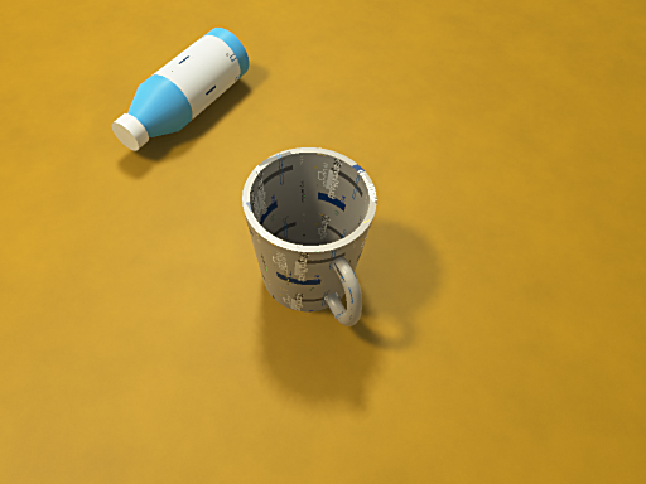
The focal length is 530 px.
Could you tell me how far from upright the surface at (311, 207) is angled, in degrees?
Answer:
about 5 deg
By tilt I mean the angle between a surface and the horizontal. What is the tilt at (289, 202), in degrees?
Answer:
about 85 deg
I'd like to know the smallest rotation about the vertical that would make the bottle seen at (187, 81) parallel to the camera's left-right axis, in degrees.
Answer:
about 58 deg
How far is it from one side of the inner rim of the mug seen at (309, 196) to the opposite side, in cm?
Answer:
about 7.9 cm
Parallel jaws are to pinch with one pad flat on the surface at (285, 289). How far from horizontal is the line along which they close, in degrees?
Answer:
about 5 deg
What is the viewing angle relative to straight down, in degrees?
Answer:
about 34 deg
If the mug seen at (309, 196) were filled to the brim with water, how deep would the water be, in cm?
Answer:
about 9.3 cm
